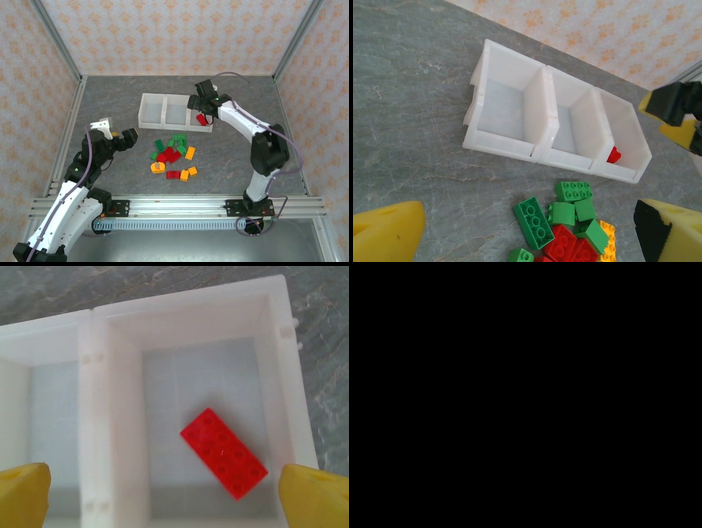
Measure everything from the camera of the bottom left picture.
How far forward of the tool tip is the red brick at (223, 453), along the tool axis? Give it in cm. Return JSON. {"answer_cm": 8}
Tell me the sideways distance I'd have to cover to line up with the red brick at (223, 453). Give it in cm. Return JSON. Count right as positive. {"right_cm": 4}
